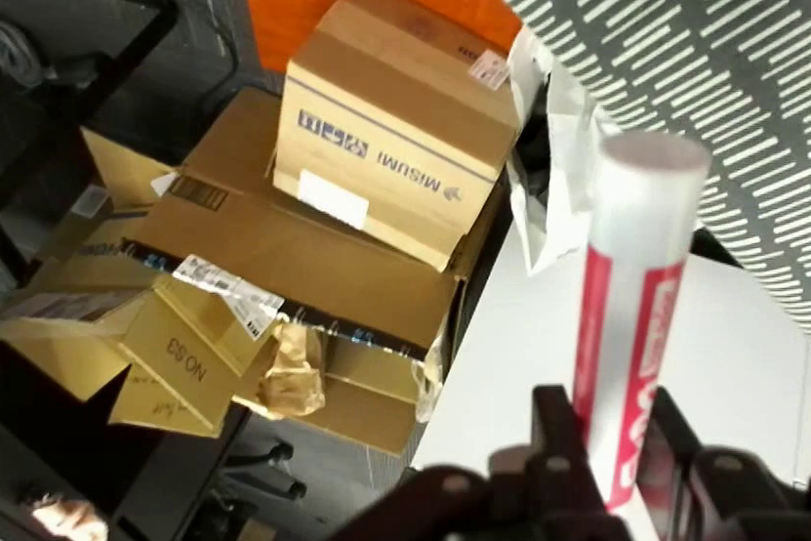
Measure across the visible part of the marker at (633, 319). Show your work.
Real span ≈ 1.6 cm
Edges: (580, 307), (670, 328)
Span in pixels = √((670 - 580)² + (328 - 307)²) = 92 px
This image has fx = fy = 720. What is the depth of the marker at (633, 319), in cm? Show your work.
Depth = focal length · real span / span in pixels = 720 · 1.6 / 92 = 12.5 cm
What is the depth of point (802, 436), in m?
0.96
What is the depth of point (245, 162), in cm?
112.1
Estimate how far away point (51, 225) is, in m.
1.60
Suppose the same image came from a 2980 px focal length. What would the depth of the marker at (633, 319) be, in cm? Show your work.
Depth = focal length · real span / span in pixels = 2980 · 1.6 / 92 = 51.8 cm
